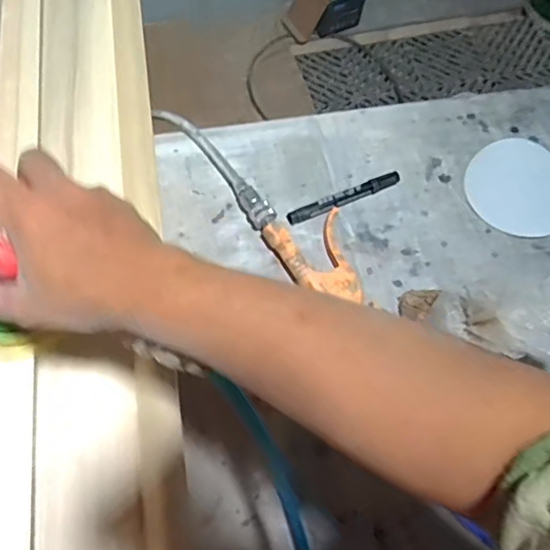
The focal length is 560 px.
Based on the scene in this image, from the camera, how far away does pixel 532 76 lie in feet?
5.82

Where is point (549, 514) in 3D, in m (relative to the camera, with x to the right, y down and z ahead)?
(0.103, 0.091, 0.228)

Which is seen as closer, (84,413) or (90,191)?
(90,191)

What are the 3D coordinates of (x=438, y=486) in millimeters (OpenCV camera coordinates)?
(72, 94, 263)

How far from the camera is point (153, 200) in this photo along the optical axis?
0.47 meters

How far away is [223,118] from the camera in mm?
1507

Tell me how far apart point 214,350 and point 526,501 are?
14.6 centimetres

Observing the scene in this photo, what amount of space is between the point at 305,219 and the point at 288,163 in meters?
0.08

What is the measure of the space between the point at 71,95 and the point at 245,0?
1.35 meters

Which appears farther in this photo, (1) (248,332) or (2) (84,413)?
(2) (84,413)

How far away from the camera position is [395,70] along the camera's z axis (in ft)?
5.59

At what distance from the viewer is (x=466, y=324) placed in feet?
1.75

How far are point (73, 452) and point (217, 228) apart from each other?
292mm

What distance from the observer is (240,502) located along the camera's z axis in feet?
1.59

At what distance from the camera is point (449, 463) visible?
0.847ft

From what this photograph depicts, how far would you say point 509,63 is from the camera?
1789 millimetres

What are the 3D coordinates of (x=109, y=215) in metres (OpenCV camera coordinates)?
(-0.094, -0.034, 0.307)

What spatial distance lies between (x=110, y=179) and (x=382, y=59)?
142.8 centimetres

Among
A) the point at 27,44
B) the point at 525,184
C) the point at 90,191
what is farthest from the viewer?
the point at 525,184

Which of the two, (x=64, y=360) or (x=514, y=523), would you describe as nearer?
(x=514, y=523)

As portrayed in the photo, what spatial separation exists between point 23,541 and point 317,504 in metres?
0.25

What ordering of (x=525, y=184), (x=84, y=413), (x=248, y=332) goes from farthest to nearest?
(x=525, y=184), (x=84, y=413), (x=248, y=332)

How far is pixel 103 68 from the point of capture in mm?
540
